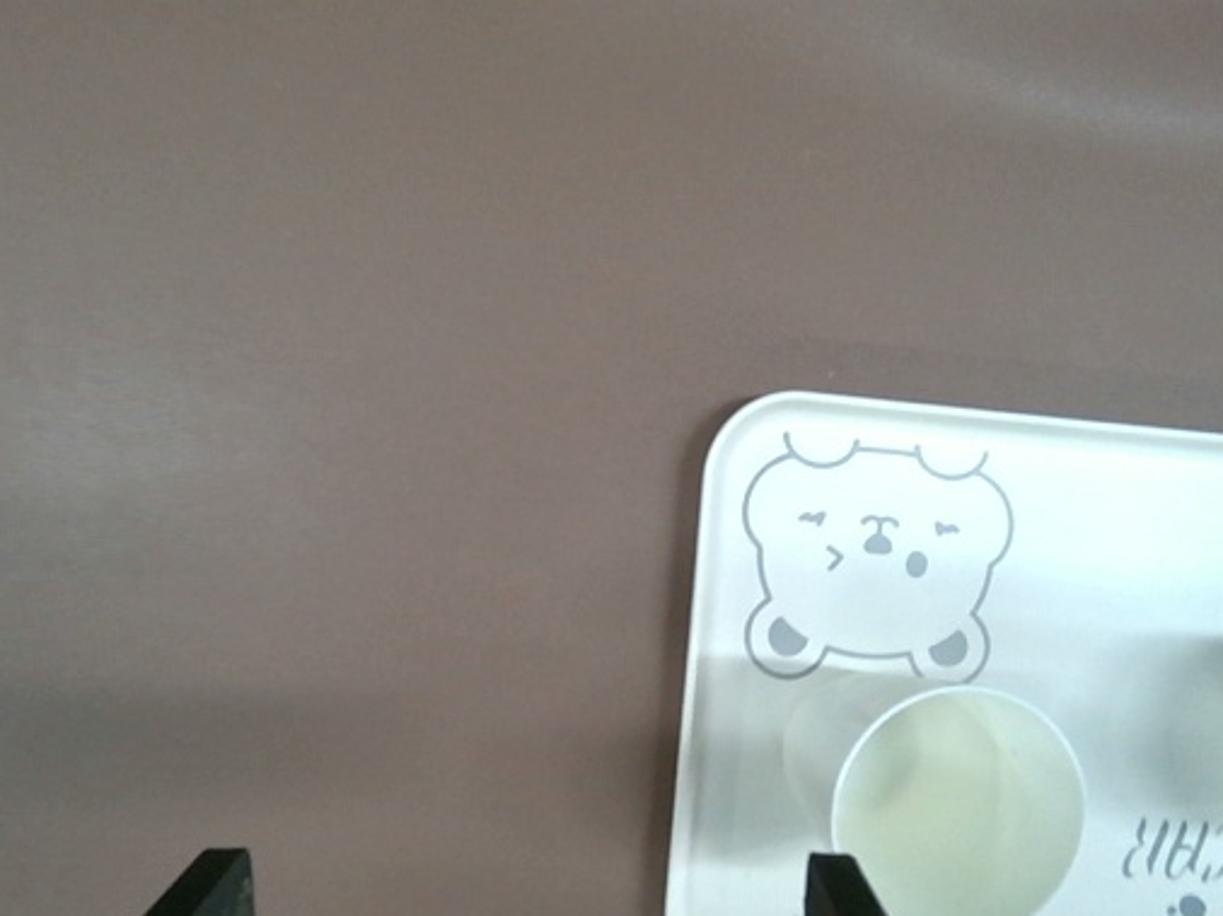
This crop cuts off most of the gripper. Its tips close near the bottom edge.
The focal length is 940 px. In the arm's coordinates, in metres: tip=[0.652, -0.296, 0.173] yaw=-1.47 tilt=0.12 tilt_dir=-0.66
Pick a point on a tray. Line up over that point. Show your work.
Tray: at (1120, 576)
Where the gripper would land: (520, 722)
Gap right in the image ≈ 0.229 m
Gap up in the image ≈ 0.047 m
Image right, in the arm's axes = (cos(yaw), sin(yaw)) = (cos(-1.47), sin(-1.47)) = (0.101, -0.995)
Image up, in the arm's axes = (-sin(yaw), cos(yaw)) = (0.995, 0.101)
Move = gap right * image right + gap up * image up = 0.229 * (0.101, -0.995) + 0.047 * (0.995, 0.101) = (0.070, -0.223) m
Goal = tip + move = (0.652, -0.296) + (0.070, -0.223) = (0.722, -0.519) m
Length of the move = sqrt(0.070^2 + (-0.223)^2) = 0.234 m
Lined up to begin with (within 0.02 m)? 0.234 >= 0.02, so no
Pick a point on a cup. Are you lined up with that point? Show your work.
Cup: at (948, 786)
Where the gripper would land: (520, 722)
Gap right in the image ≈ 0.158 m
Gap up in the image ≈ -0.028 m
Image right, in the arm's axes = (cos(yaw), sin(yaw)) = (cos(-1.47), sin(-1.47)) = (0.101, -0.995)
Image up, in the arm's axes = (-sin(yaw), cos(yaw)) = (0.995, 0.101)
Move = gap right * image right + gap up * image up = 0.158 * (0.101, -0.995) + (-0.028) * (0.995, 0.101) = (-0.012, -0.160) m
Goal = tip + move = (0.652, -0.296) + (-0.012, -0.160) = (0.640, -0.456) m
Length of the move = sqrt((-0.012)^2 + (-0.160)^2) = 0.160 m
Lined up (within 0.02 m)? 0.160 >= 0.02, so no
